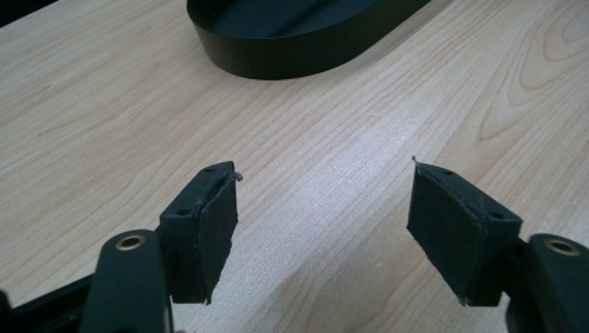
1. I need to know: is the tray seen at column 291, row 58 nearer the camera than the point at column 331, row 272 is?
No.
2. how far apart the tray seen at column 291, row 58 and the point at column 535, row 249
No need to be exact. Reply in plain English.
About 16 centimeters apart.
3. How much distance lies between the point at column 47, row 96 and the point at column 420, row 287, point to point? No need to be exact. Reply in plain English.
About 29 centimeters apart.
4. What's the z-distance of the point at column 420, row 287 from the camera? No need to be exact. Reply in plain English.
It's roughly 12 centimeters from the lens.
5. Could you estimate how far the point at column 470, row 311 is from the camera? No need to be exact. Reply in plain English.
11 centimeters, roughly.
6. Estimate the distance between the camera and the point at column 427, row 121. No need to be exact. Reply in plain English.
That's 16 centimeters.
7. How far is the point at column 535, row 249 from where the picture was taken? No need to be exact. Reply in plain English.
It's roughly 6 centimeters from the lens.
8. Tell me the distance from the viewpoint to the point at column 471, row 268. No need to be exact. Reply in plain English.
It's about 7 centimeters away.
